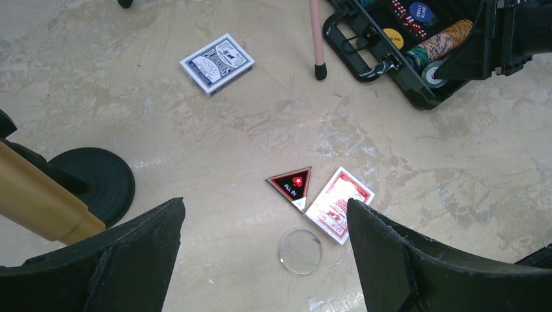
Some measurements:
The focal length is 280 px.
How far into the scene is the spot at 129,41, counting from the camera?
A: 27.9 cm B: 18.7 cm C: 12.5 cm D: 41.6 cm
D
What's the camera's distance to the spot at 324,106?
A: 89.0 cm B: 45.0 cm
B
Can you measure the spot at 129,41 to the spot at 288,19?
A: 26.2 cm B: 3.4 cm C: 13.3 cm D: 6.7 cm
A
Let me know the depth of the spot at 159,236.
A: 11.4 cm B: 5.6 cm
A
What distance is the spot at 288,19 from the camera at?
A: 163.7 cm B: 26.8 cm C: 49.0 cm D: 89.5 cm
C
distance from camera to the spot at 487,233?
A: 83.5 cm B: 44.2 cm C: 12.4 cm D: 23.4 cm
B
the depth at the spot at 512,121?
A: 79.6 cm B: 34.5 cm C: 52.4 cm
C
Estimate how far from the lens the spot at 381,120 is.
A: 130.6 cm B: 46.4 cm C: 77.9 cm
B
